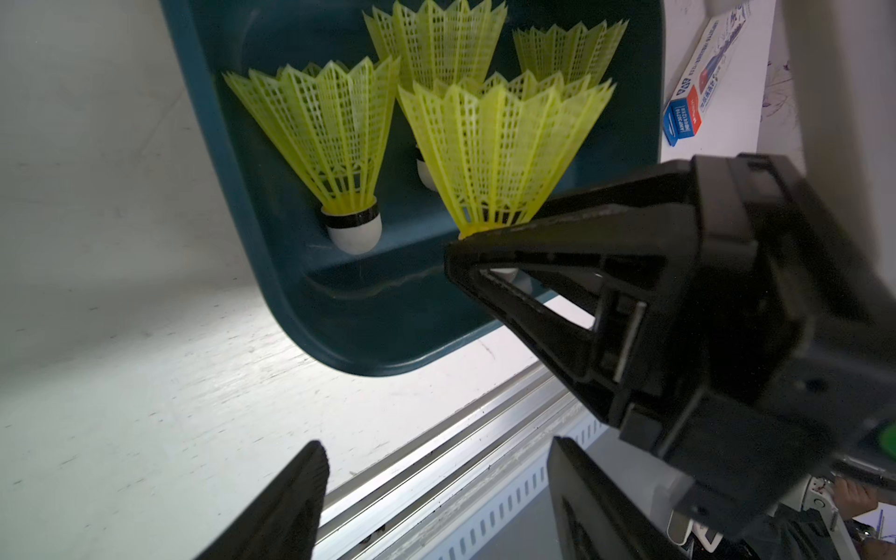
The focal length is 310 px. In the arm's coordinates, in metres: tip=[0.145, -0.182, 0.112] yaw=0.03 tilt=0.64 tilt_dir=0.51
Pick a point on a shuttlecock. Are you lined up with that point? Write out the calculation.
Shuttlecock: at (499, 135)
Spot straight below the gripper: (344, 341)
Offset right in the image ≈ 0.034 m
Offset up in the image ≈ 0.092 m
Image right, in the arm's axes = (cos(yaw), sin(yaw)) = (cos(0.03), sin(0.03)) = (1.000, 0.030)
Image up, in the arm's axes = (-sin(yaw), cos(yaw)) = (-0.030, 1.000)
Move = offset right * image right + offset up * image up = 0.034 * (1.000, 0.030) + 0.092 * (-0.030, 1.000) = (0.031, 0.093) m
Target = tip + move = (0.145, -0.182) + (0.031, 0.093) = (0.176, -0.089) m
Distance to move = sqrt(0.031^2 + 0.093^2) = 0.098 m
Lined up (within 0.02 m)? 0.098 >= 0.02, so no
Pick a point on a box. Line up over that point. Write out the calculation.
Box: at (686, 109)
Spot straight below the gripper: (344, 341)
Offset right in the image ≈ 0.354 m
Offset up in the image ≈ 0.163 m
Image right, in the arm's axes = (cos(yaw), sin(yaw)) = (cos(0.03), sin(0.03)) = (1.000, 0.030)
Image up, in the arm's axes = (-sin(yaw), cos(yaw)) = (-0.030, 1.000)
Move = offset right * image right + offset up * image up = 0.354 * (1.000, 0.030) + 0.163 * (-0.030, 1.000) = (0.349, 0.174) m
Target = tip + move = (0.145, -0.182) + (0.349, 0.174) = (0.494, -0.008) m
Distance to move = sqrt(0.349^2 + 0.174^2) = 0.390 m
Lined up before the move (within 0.02 m)? 0.390 >= 0.02, so no
